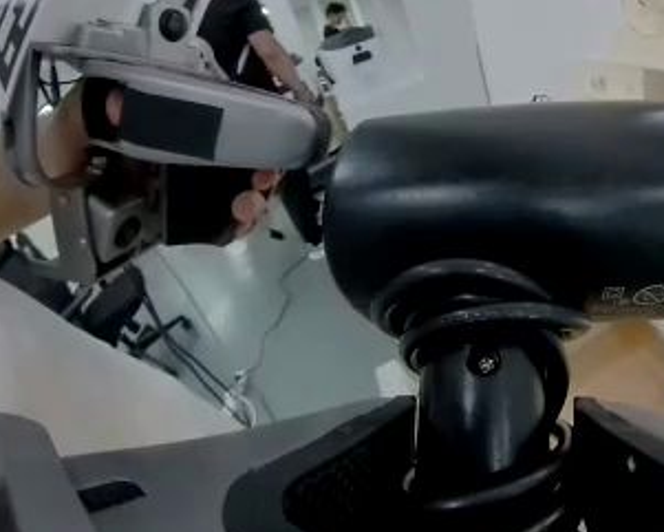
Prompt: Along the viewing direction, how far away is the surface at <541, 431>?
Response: 3.2 inches

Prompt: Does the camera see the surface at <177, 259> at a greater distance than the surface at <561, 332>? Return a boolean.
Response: true

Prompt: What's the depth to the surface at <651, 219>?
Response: 2.3 inches

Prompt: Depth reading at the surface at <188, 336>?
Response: 82.1 inches

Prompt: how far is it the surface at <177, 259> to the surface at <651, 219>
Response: 132.8 inches

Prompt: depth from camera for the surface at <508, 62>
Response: 35.5 inches

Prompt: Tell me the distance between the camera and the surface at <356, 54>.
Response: 98.1 inches

